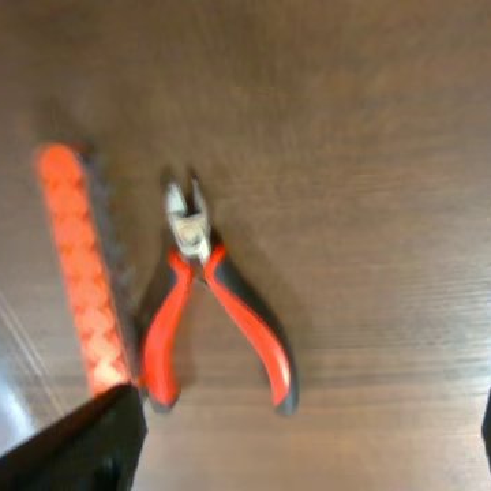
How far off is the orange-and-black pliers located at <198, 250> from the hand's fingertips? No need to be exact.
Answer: 10 centimetres
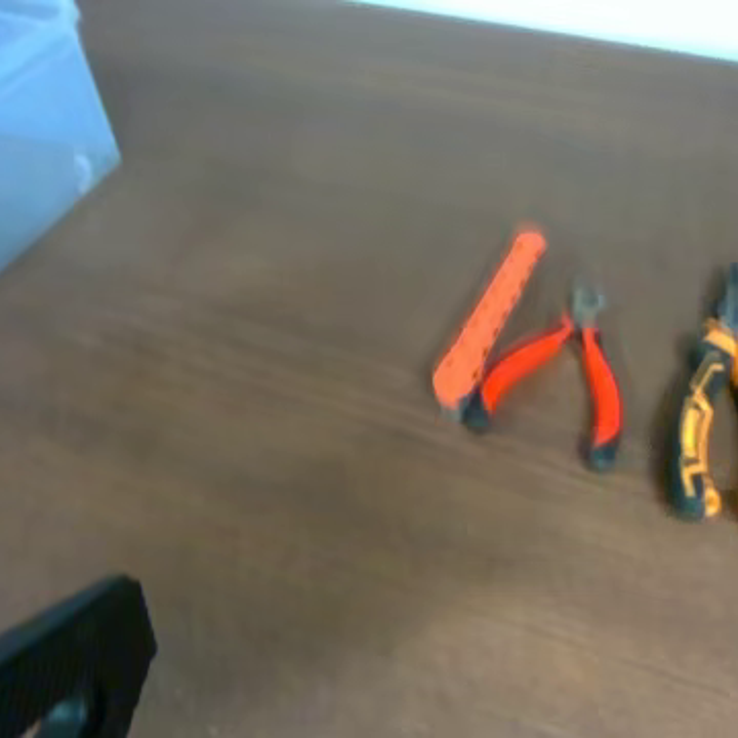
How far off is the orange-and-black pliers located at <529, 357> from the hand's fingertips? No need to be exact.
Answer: 24 centimetres
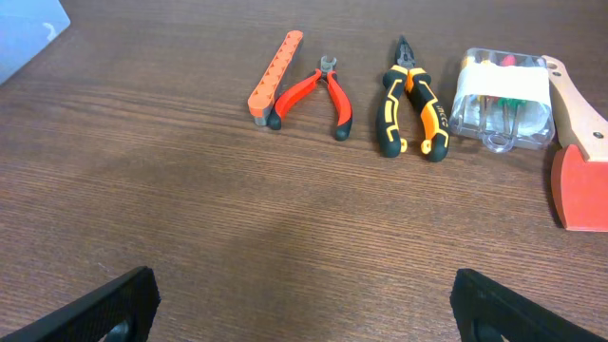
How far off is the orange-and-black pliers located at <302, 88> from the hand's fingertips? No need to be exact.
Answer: 22 centimetres
